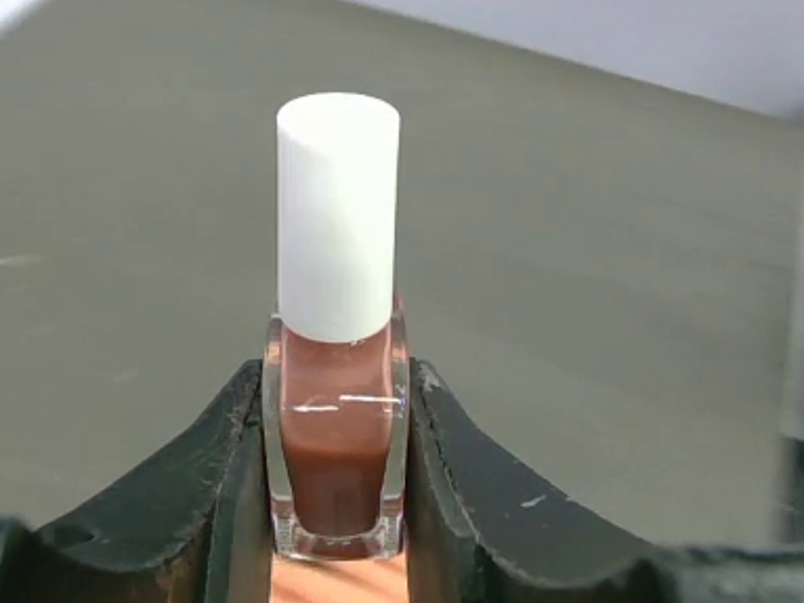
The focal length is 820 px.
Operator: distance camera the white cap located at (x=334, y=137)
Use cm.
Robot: roughly 9.8 cm
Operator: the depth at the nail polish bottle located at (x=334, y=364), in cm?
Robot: roughly 11.1 cm
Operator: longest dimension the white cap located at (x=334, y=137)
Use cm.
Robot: roughly 3.3 cm
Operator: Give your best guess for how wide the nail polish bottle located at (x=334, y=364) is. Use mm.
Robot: roughly 19 mm
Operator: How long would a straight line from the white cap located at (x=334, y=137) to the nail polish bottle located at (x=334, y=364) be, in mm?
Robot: roughly 31 mm
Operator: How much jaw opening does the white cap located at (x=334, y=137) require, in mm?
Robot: roughly 15 mm
